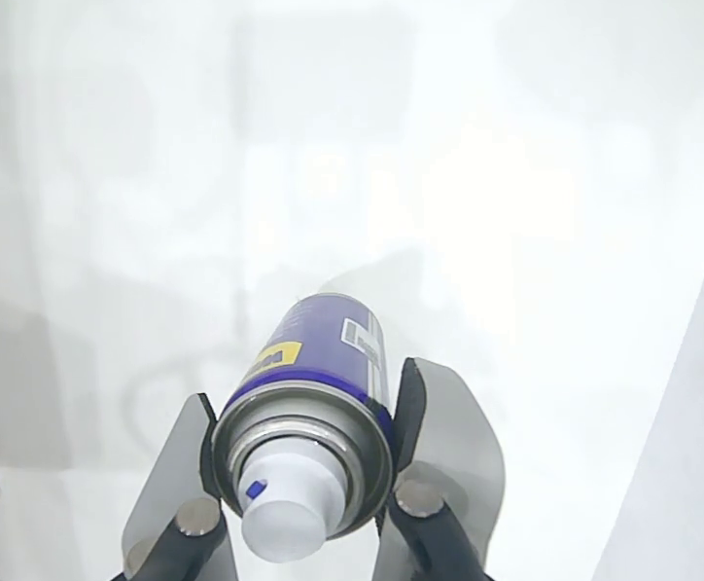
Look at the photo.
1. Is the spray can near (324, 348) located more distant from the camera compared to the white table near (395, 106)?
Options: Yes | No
No
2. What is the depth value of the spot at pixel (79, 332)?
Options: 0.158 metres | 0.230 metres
0.230 metres
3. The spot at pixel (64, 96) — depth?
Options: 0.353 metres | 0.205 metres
0.205 metres
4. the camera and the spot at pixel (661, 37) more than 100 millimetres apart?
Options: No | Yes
Yes
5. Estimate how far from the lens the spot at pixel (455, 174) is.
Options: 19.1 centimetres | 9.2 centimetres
19.1 centimetres
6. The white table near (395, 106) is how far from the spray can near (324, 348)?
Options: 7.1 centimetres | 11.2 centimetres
11.2 centimetres
